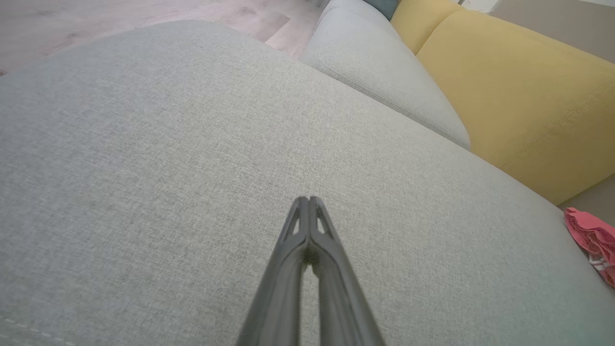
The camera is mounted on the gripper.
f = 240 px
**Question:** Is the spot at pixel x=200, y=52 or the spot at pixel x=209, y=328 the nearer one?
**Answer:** spot at pixel x=209, y=328

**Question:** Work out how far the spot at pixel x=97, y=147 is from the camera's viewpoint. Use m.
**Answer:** 0.161

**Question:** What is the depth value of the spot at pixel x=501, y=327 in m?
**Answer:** 0.207

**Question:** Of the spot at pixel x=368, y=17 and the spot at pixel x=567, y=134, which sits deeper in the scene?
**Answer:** spot at pixel x=368, y=17

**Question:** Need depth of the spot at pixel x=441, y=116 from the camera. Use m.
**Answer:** 0.669

